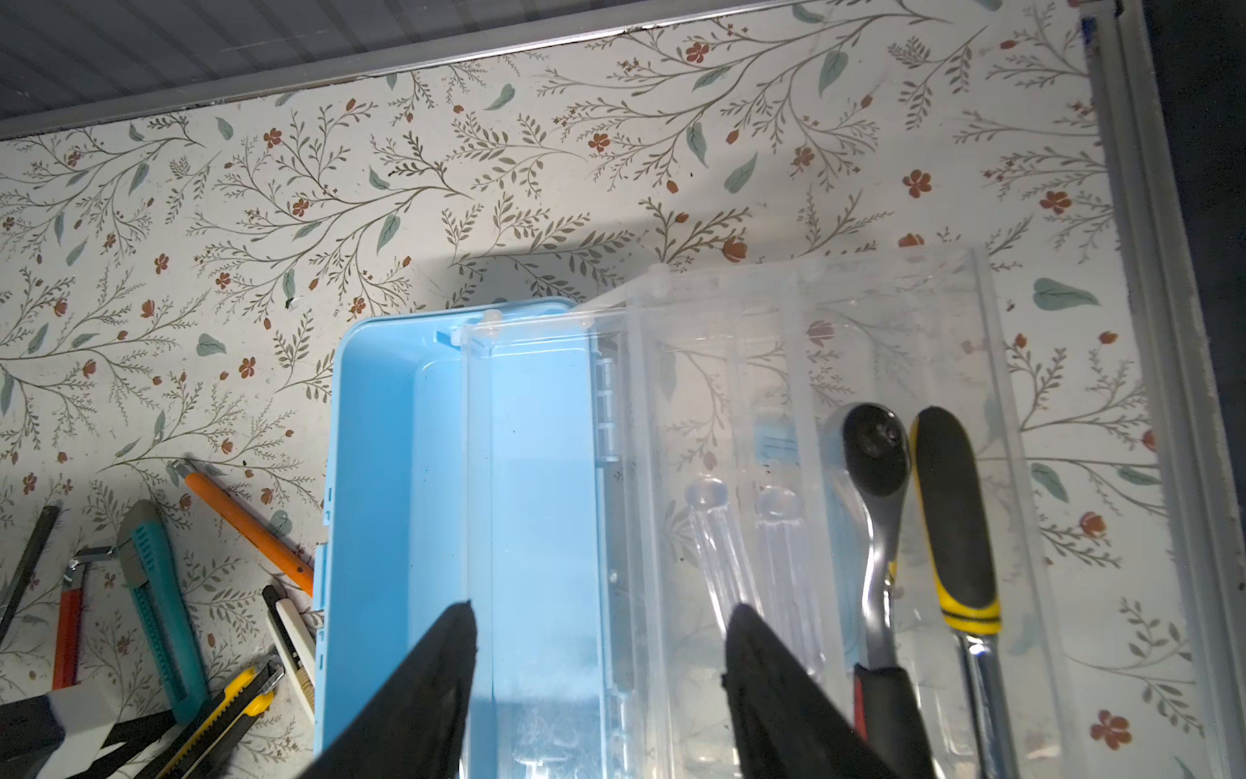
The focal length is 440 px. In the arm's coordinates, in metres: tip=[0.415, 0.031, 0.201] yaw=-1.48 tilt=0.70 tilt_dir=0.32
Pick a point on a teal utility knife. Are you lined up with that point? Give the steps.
Teal utility knife: pixel (145, 553)
Going straight down, the gripper lands at: (652, 529)
Error right in the image ~ -0.386 m
Error up in the image ~ -0.020 m
Image right, in the arm's axes = (cos(yaw), sin(yaw)) = (cos(-1.48), sin(-1.48)) = (0.091, -0.996)
Image up, in the arm's axes = (-sin(yaw), cos(yaw)) = (0.996, 0.091)
Move = error right * image right + error up * image up = -0.386 * (0.091, -0.996) + (-0.020) * (0.996, 0.091) = (-0.055, 0.383) m
New position = tip + move = (0.415, 0.031) + (-0.055, 0.383) = (0.360, 0.414) m
Length of the move = sqrt((-0.055)**2 + 0.383**2) = 0.387 m
Lined up (within 0.02 m)? 0.387 >= 0.02, so no
